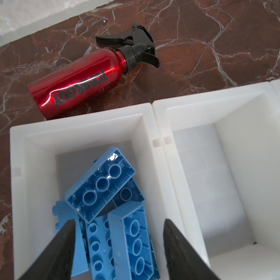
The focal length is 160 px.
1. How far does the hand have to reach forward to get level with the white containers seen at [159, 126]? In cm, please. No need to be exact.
6 centimeters in the pointing direction.
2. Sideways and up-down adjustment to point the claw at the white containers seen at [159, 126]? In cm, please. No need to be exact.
I'd say 4 centimeters to the right and 4 centimeters up.
